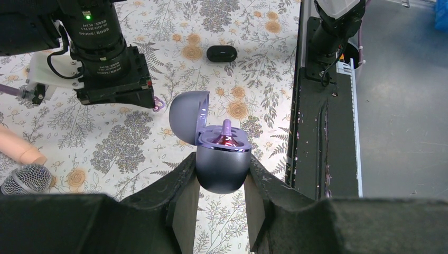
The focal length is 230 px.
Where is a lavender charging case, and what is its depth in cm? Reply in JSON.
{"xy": [223, 161], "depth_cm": 10.3}
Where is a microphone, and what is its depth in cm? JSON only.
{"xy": [28, 180], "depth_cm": 32.2}
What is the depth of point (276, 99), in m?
0.479
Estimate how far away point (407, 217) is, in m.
0.033
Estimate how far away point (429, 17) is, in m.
0.645
